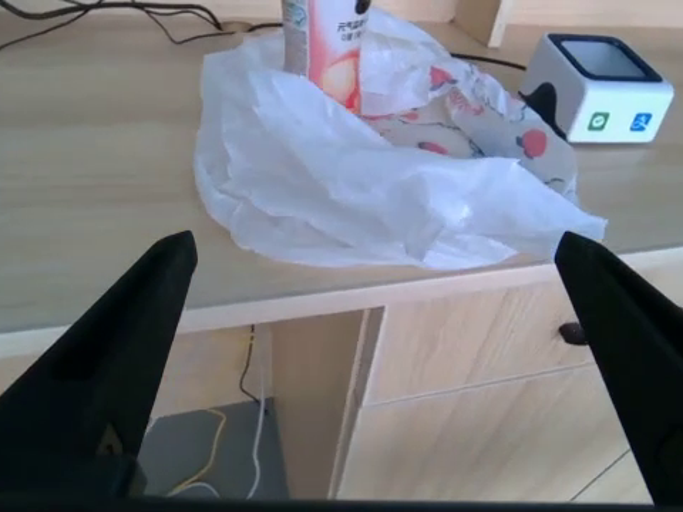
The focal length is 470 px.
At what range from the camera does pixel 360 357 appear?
37.0cm

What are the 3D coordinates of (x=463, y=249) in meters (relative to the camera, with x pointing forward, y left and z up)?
(0.280, -0.073, 0.003)

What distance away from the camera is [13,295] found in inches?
10.35

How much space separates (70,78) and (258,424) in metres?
0.917

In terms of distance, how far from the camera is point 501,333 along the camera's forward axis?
1.221 feet

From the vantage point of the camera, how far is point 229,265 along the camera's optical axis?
0.294 meters

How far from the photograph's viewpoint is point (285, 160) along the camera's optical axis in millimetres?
258

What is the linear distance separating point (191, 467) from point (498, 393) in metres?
0.899

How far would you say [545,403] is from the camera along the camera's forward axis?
498 mm

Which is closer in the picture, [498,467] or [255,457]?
[498,467]

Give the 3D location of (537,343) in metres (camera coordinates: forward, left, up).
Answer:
(0.399, -0.169, -0.076)

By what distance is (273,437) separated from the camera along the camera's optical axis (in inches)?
45.33

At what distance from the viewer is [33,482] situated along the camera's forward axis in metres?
0.063

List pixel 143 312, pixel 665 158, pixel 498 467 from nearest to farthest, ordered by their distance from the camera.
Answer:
pixel 143 312
pixel 665 158
pixel 498 467

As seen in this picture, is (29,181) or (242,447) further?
(242,447)

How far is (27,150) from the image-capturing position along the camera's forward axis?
0.370 m

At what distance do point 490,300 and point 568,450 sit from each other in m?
0.422

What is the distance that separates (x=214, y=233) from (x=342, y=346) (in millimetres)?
157

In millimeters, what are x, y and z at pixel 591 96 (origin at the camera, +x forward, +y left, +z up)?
(429, -230, 146)

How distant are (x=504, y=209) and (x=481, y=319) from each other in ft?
0.415

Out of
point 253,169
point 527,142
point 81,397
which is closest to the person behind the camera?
point 81,397

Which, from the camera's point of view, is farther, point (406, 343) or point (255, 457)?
point (255, 457)

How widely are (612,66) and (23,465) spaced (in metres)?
0.547
